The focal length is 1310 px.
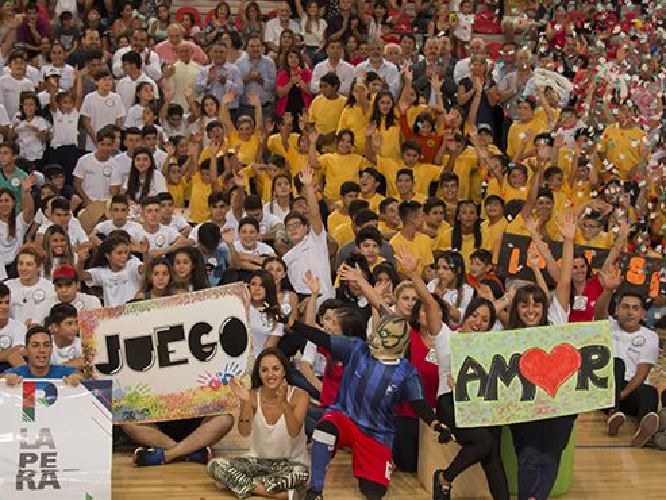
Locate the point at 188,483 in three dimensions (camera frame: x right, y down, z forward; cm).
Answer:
(-84, 136, 760)

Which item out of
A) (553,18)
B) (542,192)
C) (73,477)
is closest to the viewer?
(73,477)

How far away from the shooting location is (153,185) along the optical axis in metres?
11.4

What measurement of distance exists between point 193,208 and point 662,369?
167 inches

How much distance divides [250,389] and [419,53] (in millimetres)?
7490

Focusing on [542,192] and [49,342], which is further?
[542,192]

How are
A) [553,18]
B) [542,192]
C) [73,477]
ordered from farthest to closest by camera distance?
[553,18] → [542,192] → [73,477]

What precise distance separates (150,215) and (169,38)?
13.2 ft

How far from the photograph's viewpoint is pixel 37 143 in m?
12.4

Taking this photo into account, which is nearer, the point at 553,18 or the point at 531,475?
the point at 531,475

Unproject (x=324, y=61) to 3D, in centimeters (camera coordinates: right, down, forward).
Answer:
(-8, -195, 1355)

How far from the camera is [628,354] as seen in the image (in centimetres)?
875

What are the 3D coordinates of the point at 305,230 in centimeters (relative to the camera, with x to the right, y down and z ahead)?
(-21, -15, 1003)

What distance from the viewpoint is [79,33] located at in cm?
1386

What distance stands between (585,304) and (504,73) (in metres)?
4.95

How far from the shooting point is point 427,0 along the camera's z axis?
15157mm

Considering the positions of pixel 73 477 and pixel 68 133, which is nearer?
pixel 73 477

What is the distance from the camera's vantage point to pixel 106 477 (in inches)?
278

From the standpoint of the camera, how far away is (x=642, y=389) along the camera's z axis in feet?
28.6

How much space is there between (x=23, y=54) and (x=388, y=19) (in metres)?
4.16

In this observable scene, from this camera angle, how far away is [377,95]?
40.3 ft

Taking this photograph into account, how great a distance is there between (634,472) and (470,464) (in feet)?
4.51

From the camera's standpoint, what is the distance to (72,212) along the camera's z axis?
434 inches
